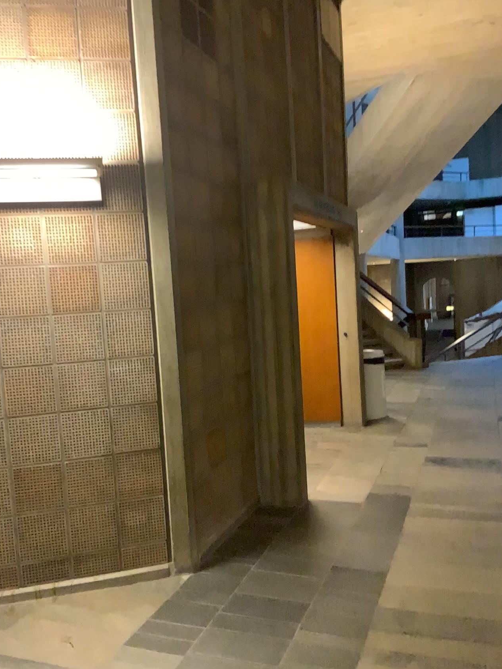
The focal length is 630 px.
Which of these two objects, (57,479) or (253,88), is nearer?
(57,479)

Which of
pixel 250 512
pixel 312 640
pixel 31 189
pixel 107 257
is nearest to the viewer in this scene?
pixel 312 640

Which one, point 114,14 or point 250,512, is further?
point 250,512

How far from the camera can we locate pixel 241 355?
14.4 ft

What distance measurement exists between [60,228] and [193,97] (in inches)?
46.4

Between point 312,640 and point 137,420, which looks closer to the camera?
point 312,640

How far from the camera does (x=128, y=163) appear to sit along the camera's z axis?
3.25 metres

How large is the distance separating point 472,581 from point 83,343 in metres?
2.28

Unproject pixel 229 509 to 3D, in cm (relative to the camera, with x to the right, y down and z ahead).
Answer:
(-14, 113, 408)

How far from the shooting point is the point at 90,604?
3.09 meters

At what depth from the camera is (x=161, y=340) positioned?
3.30m

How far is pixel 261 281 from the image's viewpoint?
4.32 metres

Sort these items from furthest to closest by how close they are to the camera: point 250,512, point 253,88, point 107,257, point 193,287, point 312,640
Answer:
point 253,88
point 250,512
point 193,287
point 107,257
point 312,640

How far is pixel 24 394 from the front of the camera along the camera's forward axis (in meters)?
3.18

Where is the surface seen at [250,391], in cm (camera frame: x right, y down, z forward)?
(-1, 40, 442)

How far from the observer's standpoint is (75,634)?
9.29 ft

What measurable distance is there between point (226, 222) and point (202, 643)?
8.26ft

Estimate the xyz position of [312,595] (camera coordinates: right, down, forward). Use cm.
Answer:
(30, 127, 309)

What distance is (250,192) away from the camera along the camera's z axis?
4435 millimetres

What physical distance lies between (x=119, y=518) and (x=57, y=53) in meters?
2.40

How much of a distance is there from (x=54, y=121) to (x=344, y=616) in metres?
2.75

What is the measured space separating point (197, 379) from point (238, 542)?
102 centimetres

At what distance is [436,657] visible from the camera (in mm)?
2549
